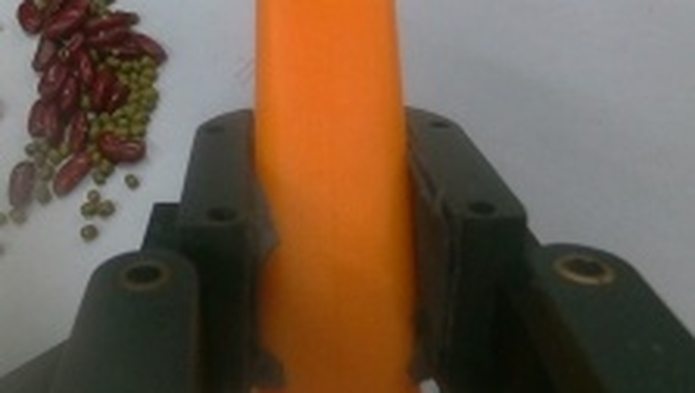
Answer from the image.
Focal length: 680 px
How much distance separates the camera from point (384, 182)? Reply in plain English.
Approximately 91 mm.
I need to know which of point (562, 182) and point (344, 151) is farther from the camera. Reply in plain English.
It would be point (562, 182).
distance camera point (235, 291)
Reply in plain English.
It's about 77 mm away.
